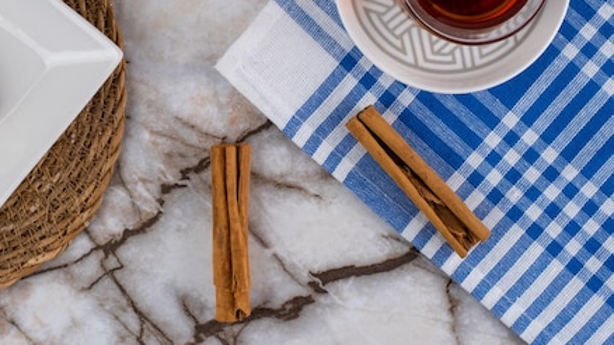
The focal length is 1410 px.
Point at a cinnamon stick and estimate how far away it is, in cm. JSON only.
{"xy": [230, 230], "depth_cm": 71.1}
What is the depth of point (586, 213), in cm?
69.1
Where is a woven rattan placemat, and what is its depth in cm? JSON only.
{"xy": [82, 142], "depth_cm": 71.4}
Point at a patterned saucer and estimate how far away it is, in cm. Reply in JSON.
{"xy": [384, 11], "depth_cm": 67.9}
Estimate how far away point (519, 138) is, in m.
0.69
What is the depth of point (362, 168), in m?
0.71
